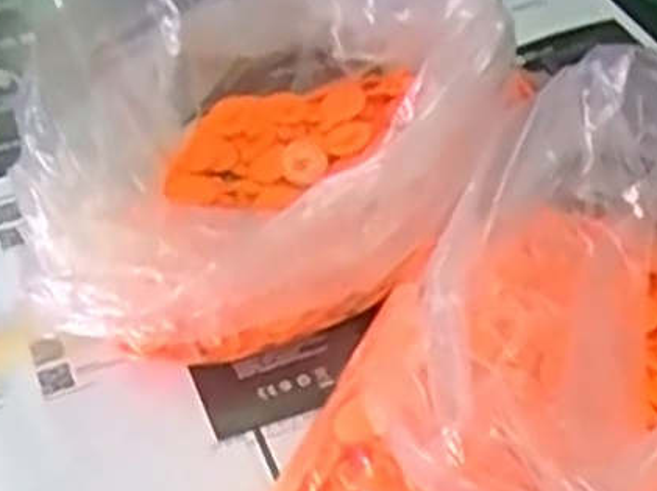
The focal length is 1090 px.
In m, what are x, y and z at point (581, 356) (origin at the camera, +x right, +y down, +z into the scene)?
(0.092, 0.041, 0.399)

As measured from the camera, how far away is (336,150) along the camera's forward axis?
522 mm

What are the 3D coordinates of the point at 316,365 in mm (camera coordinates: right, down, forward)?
(-5, 50, 448)

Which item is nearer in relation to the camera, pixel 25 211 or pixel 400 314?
pixel 400 314

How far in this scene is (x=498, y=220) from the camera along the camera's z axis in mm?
418

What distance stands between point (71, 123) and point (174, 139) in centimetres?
6.1

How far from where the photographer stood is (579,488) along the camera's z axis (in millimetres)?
308

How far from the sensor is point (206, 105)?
535 millimetres

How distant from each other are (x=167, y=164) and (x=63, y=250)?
7.8 cm

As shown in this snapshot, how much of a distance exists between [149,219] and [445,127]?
4.83 inches

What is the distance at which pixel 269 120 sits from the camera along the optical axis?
1.740 ft

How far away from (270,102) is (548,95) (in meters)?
0.15

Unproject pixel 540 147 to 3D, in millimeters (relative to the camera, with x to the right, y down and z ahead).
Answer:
(83, -38, 428)

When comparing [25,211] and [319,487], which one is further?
[25,211]

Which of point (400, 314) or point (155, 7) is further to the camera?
point (155, 7)

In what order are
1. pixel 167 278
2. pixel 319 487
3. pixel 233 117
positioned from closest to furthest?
pixel 319 487 < pixel 167 278 < pixel 233 117

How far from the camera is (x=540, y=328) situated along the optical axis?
399mm

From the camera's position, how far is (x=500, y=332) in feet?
1.32

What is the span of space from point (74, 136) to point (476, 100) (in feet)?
0.55

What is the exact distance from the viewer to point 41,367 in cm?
44.4

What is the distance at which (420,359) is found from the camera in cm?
37.4

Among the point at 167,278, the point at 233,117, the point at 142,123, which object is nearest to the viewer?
the point at 167,278

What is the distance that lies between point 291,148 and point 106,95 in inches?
3.80
